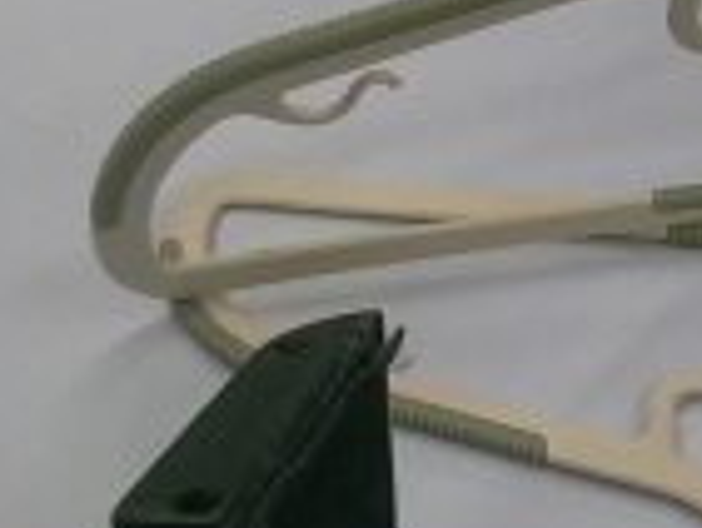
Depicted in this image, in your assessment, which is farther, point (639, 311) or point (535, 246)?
point (535, 246)

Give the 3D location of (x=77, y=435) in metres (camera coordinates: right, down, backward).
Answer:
(-0.060, 0.040, -0.266)

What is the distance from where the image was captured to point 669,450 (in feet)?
0.774

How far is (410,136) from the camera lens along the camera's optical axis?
12.97 inches

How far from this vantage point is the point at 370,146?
0.328 metres

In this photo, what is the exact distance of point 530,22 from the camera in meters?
0.365

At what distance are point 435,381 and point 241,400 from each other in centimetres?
18.0

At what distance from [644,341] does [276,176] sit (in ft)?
0.381

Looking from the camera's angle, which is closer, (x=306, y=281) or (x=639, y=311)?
(x=639, y=311)

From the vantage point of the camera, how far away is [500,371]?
26.3 centimetres

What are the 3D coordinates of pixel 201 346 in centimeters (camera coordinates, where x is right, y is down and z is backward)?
(-3.4, 2.0, -27.9)

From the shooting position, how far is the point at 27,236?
31.6 centimetres

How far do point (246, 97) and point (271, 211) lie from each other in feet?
0.238

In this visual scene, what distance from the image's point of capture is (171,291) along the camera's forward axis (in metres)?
0.285

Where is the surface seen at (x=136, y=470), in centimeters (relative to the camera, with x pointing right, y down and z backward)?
(-4.6, 4.7, -25.7)

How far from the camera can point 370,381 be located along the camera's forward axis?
95mm

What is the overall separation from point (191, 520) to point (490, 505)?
0.575 feet

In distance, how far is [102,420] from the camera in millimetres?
268

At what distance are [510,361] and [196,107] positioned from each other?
0.093m

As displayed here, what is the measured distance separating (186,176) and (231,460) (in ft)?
0.836
